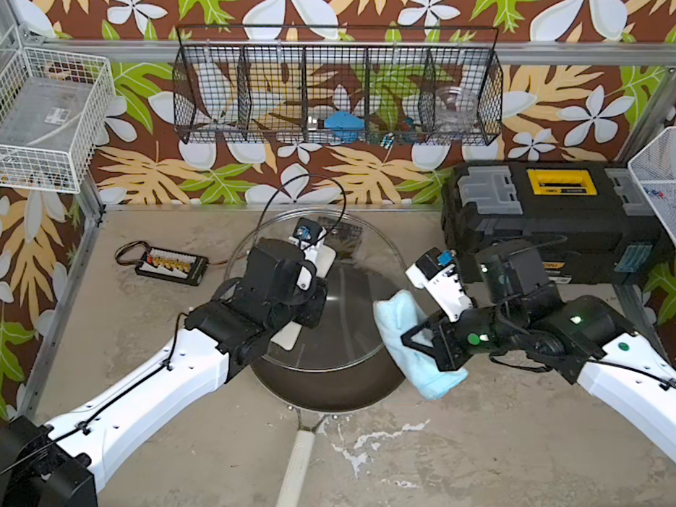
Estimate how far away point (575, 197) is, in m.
1.012
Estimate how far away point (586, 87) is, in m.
1.029
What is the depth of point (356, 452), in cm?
88.1
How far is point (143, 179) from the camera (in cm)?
121.6
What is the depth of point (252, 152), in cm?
116.6
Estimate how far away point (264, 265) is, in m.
0.604
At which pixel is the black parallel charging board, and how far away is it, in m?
(159, 262), 1.108 m
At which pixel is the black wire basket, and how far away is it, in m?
(307, 84), 0.991 m
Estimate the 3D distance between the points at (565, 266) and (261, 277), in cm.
69.4
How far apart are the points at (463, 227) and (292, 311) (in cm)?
44.7
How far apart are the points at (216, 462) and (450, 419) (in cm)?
40.2
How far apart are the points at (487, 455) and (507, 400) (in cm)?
11.1
